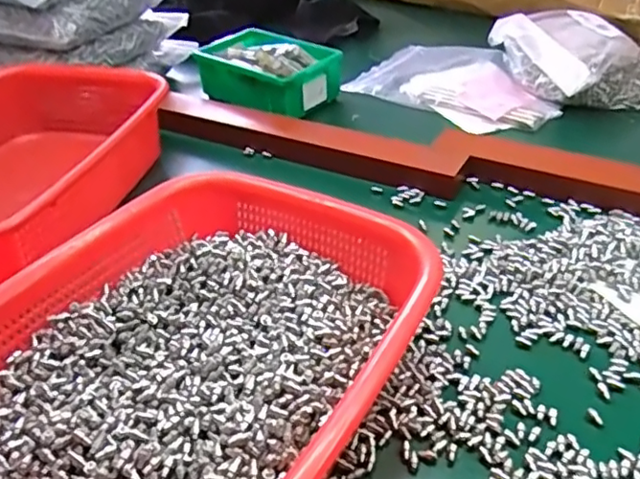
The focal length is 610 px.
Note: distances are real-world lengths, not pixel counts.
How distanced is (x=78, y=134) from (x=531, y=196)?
473 millimetres

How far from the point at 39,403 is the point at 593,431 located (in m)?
0.29

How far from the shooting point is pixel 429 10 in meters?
0.97

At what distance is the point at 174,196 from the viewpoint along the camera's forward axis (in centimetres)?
41.0

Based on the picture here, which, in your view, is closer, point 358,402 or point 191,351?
point 358,402

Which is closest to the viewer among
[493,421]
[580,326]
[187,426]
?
[187,426]

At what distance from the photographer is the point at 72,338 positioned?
336 mm

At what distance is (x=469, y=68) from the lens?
0.71 m

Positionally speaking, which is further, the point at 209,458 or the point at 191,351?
the point at 191,351

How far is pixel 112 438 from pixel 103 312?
8.9 cm

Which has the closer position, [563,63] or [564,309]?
[564,309]

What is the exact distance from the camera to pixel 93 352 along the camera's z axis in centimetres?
33.4

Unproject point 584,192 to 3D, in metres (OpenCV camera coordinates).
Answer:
(0.218, -0.039, 0.503)

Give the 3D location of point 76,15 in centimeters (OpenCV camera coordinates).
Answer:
(-25.2, -23.1, 63.2)

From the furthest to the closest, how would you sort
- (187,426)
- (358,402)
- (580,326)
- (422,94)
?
(422,94) → (580,326) → (187,426) → (358,402)

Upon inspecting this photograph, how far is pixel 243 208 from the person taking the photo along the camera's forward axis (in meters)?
0.43

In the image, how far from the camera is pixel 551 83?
627 mm

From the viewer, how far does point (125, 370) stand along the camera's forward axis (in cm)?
33.3

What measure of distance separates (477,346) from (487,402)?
0.05 m

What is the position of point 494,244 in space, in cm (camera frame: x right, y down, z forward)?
(13.2, 0.4, 46.3)

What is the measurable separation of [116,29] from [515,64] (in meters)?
0.45

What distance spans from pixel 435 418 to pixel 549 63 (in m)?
0.42

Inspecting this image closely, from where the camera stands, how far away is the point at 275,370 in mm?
318
